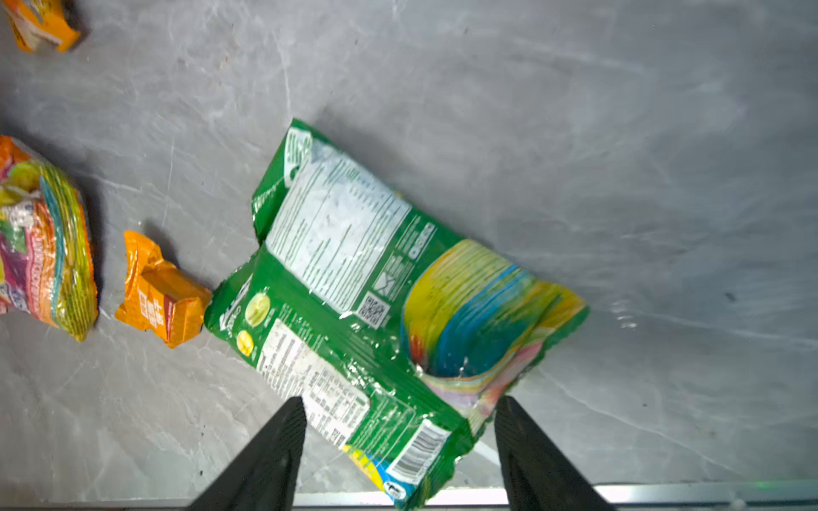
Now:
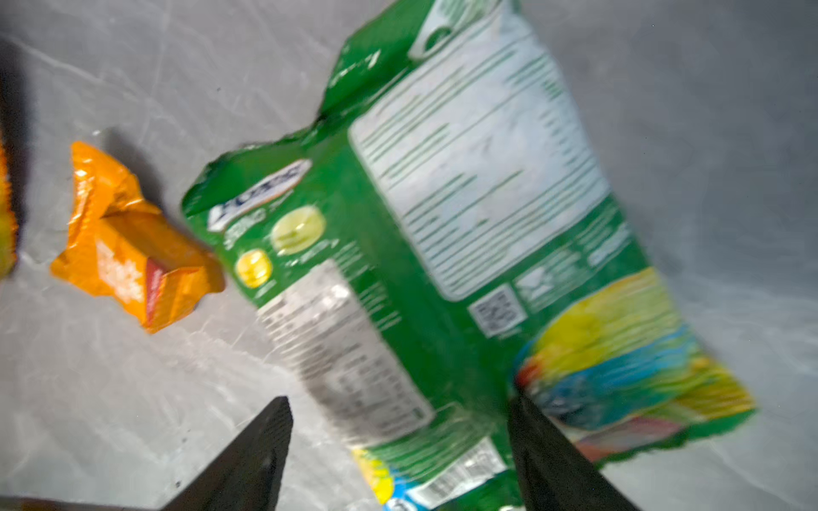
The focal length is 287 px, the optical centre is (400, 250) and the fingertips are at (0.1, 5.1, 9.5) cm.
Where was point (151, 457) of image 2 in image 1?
[183, 452]
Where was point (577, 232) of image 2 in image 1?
[394, 243]
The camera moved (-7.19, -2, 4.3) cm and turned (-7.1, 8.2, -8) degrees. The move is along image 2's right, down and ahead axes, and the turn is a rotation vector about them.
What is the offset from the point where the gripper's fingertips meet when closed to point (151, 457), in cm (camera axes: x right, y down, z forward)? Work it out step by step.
Match in image 1: (183, 452)
Lens distortion: small
Corrected for the turn = (183, 452) rotated by (7.1, -8.2, 8) degrees = (104, 390)
Shift in y = 390 − 457 = -67 px
Pixels from centre = 390 − 250 = 140 px
Depth = (focal length × move down − pixels from centre × move ahead) / shift = (287 × (-2) − 140 × 4.3) / (-67) = (-574 − 602) / (-67) = -1176 / (-67) = 17.6 cm
Right of the camera ≈ -15.2 cm
Down from the camera ≈ 11.9 cm
Offset = (right, down, depth) − fingertips = (-15.2, 11.9, 17.6) − (0.1, 5.1, 9.5) = (-15.3, 6.8, 8.1) cm
Is that point where the fingertips would close? no
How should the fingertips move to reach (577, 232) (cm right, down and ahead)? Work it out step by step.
Match in image 1: (394, 243)
Lens distortion: small
Corrected for the turn = (394, 243) rotated by (7.1, -8.2, 8) degrees = (356, 203)
Shift in x = 356 − 577 = -221 px
Pixels from centre = 356 − 400 = -44 px
Depth = (focal length × move right − pixels from centre × move ahead) / shift = (287 × (-7.19) − (-44) × 4.3) / (-221) = (-2063.53 − (-189.2)) / (-221) = -1874.33 / (-221) = 8.5 cm
Right of the camera = (x − centre x) × depth / focal length = (577 − 400) × 8.5 / 287 = 5.2 cm
Down from the camera = (y − centre y) × depth / focal length = (232 − 250) × 8.5 / 287 = -0.5 cm
Offset = (right, down, depth) − fingertips = (5.2, -0.5, 8.5) − (0.1, 5.1, 9.5) = (5.1, -5.6, -1.0) cm
Is that point where the fingertips would close? no
